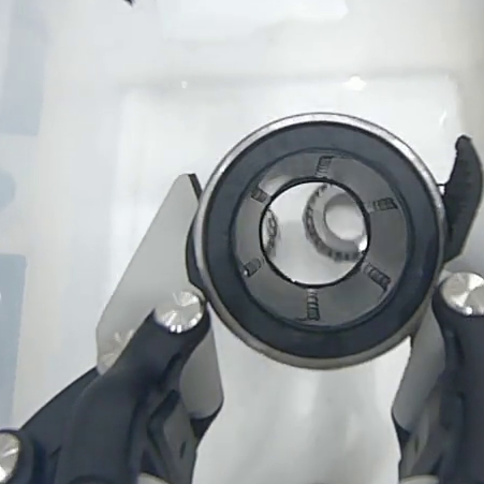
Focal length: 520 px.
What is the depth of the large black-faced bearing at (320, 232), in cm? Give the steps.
Physical size ≈ 5.2 cm
Edges: (277, 357), (360, 119)
Size in pixels = sqrt((360 - 277)^2 + (357 - 119)^2) = 252 px
Distance from the camera = focal length * physical size / size in pixels = 520 * 5.2 / 252 = 10.7 cm
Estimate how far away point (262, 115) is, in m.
0.253
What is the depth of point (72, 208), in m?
0.245
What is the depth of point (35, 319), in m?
0.231
